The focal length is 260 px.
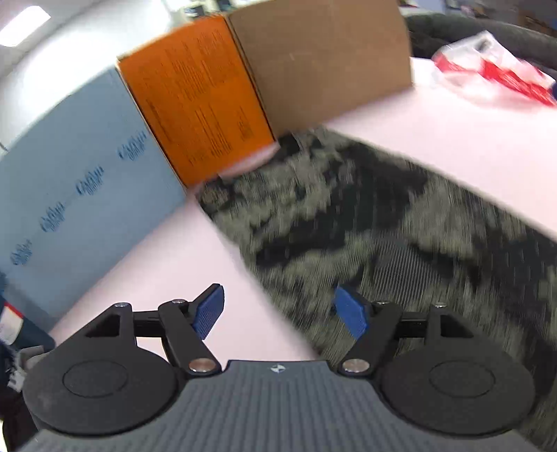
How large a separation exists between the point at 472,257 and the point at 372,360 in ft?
0.756

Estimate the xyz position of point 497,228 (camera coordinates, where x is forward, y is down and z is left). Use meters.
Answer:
(0.219, 0.001, -0.251)

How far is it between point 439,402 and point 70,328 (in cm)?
51.9

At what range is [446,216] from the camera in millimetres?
262

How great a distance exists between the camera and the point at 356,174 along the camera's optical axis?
37.4 centimetres

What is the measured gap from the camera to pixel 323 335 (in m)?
0.223

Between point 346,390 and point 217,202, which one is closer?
point 346,390

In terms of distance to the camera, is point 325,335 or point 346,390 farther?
point 325,335

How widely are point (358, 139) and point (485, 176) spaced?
9.78 inches

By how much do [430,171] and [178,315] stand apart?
373 millimetres

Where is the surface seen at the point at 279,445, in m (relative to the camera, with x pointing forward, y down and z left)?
(0.035, 0.041, 0.000)

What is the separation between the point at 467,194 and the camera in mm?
272

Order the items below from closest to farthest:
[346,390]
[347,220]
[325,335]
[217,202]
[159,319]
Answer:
1. [346,390]
2. [159,319]
3. [325,335]
4. [347,220]
5. [217,202]

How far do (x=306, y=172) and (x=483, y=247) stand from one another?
0.953 feet

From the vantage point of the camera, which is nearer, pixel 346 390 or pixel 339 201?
pixel 346 390

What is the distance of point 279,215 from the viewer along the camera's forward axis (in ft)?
1.176

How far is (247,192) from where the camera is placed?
42.7cm

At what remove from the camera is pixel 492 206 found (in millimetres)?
243

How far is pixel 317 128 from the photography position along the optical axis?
538 millimetres

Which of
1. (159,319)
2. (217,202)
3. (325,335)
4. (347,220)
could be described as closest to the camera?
(159,319)

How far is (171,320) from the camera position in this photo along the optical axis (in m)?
0.084

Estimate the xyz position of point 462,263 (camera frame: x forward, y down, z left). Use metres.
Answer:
(0.214, 0.037, -0.187)

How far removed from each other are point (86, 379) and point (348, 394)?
6.5 cm
